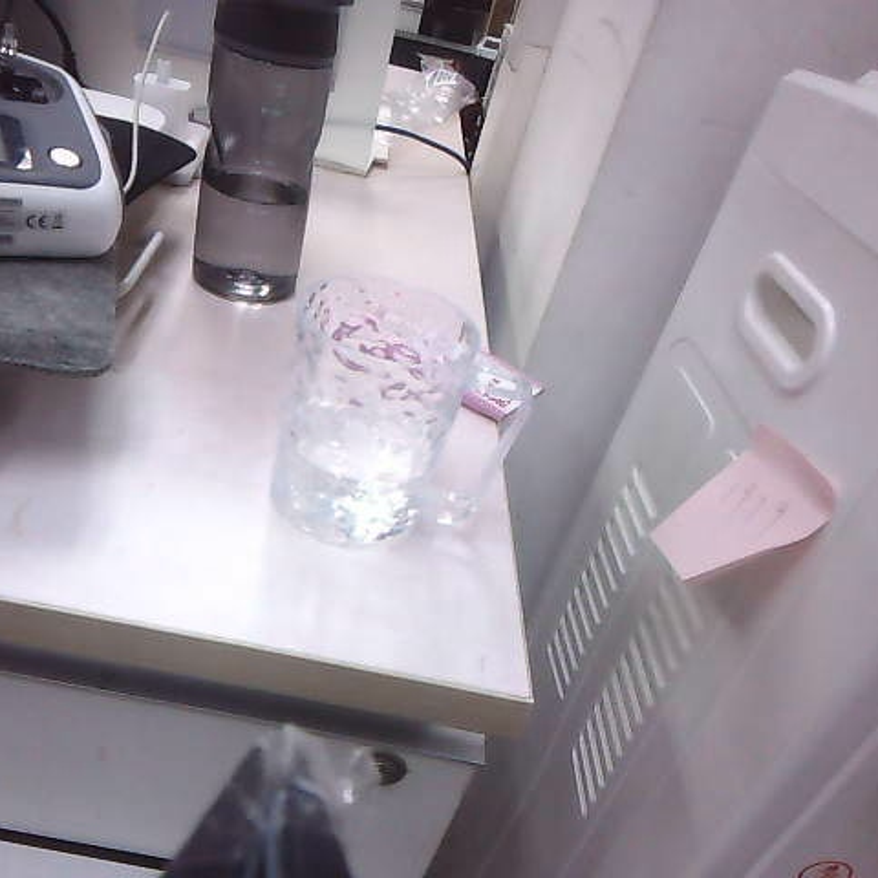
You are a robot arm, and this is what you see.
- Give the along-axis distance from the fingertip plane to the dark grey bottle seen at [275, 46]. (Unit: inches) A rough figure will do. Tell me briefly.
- About 17 in, forward only.
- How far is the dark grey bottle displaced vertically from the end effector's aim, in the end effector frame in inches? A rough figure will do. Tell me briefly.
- I'd say 2 in up.
